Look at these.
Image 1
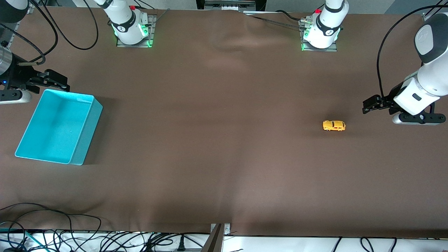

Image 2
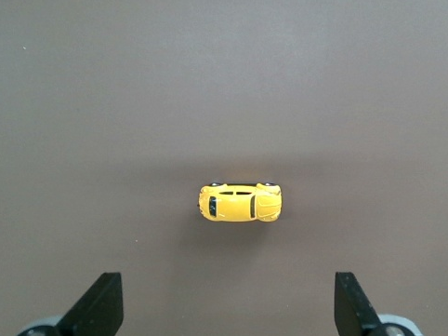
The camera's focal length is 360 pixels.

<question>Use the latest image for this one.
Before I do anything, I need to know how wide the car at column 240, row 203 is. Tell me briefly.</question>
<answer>Around 0.05m across.</answer>
